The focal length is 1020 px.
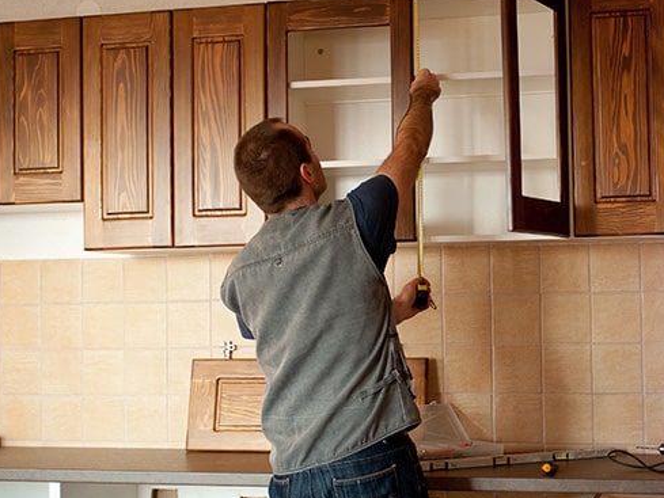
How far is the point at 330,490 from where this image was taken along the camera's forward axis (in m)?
2.17

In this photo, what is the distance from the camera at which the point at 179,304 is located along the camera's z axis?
3.28m

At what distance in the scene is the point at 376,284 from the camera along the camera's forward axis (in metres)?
2.19

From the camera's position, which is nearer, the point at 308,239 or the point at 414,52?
the point at 308,239

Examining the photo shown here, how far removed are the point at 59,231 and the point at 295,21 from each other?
112 centimetres

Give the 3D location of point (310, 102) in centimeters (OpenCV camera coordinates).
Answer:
(-7, -45, 315)

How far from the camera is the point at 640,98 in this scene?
269cm

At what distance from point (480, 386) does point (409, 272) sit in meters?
0.40

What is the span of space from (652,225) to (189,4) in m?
1.65

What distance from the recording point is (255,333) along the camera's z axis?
2.31 m

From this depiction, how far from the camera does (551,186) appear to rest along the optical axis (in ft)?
9.82

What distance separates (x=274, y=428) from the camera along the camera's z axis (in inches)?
88.3

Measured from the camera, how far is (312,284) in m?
2.17

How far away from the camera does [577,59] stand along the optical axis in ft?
8.95

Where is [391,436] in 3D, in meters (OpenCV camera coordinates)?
(0.13, 0.41, 2.19)

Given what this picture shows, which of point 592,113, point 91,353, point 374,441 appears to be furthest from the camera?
point 91,353

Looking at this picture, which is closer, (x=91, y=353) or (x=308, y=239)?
(x=308, y=239)

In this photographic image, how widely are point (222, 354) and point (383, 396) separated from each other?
45.8 inches

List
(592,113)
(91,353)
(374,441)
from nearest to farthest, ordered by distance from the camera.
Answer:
1. (374,441)
2. (592,113)
3. (91,353)

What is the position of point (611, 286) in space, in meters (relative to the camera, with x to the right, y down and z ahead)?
(0.83, 0.11, 2.95)

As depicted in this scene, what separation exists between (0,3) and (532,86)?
5.99ft

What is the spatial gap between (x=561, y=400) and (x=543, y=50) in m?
1.04
